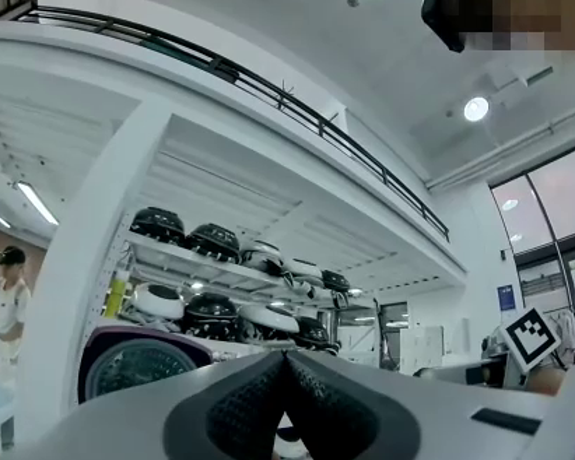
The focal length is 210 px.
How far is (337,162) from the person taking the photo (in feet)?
5.967

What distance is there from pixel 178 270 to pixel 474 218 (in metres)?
5.572

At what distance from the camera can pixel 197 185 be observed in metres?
2.194

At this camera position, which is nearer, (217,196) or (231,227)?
(217,196)

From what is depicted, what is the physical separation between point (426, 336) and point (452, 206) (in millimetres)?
3149

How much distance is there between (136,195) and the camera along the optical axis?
3.490 ft

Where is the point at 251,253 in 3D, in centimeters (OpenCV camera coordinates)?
(-23.3, 15.1, 133.0)

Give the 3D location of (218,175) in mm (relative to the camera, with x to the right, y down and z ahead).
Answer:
(-685, -558, 2056)

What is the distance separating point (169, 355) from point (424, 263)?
341.6 cm

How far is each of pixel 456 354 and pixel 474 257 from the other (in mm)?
2000

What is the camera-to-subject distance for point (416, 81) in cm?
341.6

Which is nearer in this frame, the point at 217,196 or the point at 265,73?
the point at 217,196

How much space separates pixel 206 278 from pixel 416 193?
4.577 meters

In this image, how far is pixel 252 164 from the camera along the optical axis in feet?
5.084

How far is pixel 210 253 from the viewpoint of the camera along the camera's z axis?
3.504 ft

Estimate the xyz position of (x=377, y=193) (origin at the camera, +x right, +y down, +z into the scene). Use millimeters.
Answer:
(922, -385, 2098)

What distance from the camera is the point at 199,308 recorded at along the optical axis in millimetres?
1033

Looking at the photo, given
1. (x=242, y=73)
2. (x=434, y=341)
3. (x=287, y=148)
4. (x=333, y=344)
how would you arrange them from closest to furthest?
(x=333, y=344)
(x=287, y=148)
(x=242, y=73)
(x=434, y=341)

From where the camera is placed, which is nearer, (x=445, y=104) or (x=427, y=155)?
(x=445, y=104)

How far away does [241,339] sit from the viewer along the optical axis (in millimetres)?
1124

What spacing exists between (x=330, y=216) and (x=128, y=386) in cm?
204.2

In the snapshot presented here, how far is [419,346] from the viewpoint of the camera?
3.587 m

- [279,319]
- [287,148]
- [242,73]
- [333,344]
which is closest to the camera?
[279,319]
